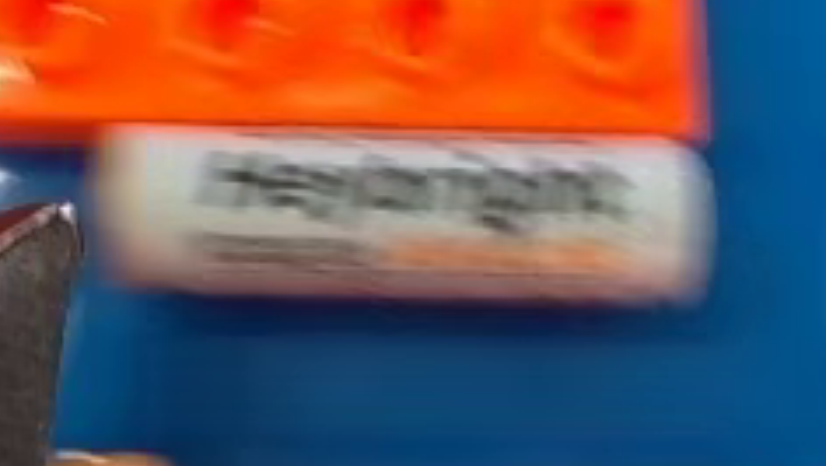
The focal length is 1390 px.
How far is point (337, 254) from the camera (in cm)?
11.9
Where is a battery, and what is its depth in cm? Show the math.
Location: (400, 218)
Edges: (98, 209), (711, 224)
Apparent size = √((711 − 98)² + (224 − 209)²) = 613 px
Real size ≈ 5.4 cm
Distance from the camera = focal length × real size / apparent size = 1390 × 5.4 / 613 = 12.2 cm
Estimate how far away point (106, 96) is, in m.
0.121
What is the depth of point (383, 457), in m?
0.123
